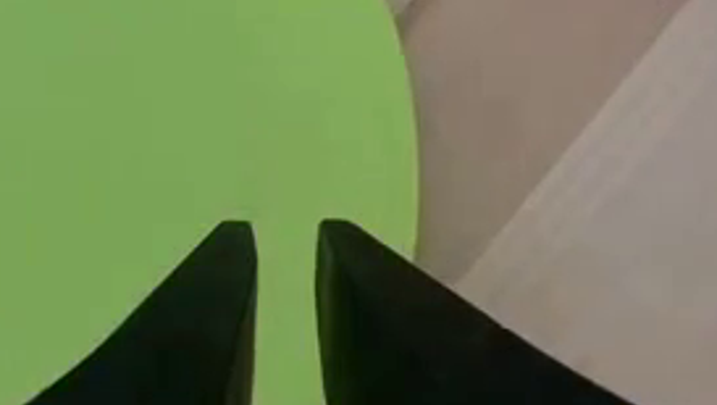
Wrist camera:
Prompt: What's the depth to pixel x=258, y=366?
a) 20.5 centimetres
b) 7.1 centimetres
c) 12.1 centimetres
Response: a

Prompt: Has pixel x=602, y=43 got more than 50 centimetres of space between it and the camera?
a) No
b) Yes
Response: a

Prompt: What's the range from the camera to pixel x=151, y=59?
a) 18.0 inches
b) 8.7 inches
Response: b

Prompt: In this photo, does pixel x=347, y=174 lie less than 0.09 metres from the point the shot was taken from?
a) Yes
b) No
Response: b

